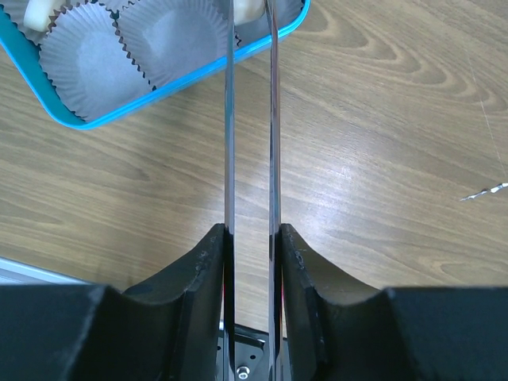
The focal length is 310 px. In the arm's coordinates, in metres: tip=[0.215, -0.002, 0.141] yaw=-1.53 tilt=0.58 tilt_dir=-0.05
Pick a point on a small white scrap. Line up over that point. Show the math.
Small white scrap: at (484, 190)
Going straight down, the gripper lands at: (245, 167)
Error right in the image ≈ 0.234 m
Error up in the image ≈ -0.029 m
Image right, in the arm's axes = (cos(yaw), sin(yaw)) = (cos(-1.53), sin(-1.53)) = (0.041, -0.999)
Image up, in the arm's axes = (-sin(yaw), cos(yaw)) = (0.999, 0.041)
Move = error right × image right + error up × image up = 0.234 × (0.041, -0.999) + (-0.029) × (0.999, 0.041) = (-0.019, -0.235) m
Goal = tip + move = (0.215, -0.002) + (-0.019, -0.235) = (0.196, -0.237) m
Distance to move = √((-0.019)² + (-0.235)²) = 0.236 m
Lined up before the move (within 0.02 m)? 0.236 ≥ 0.02, so no
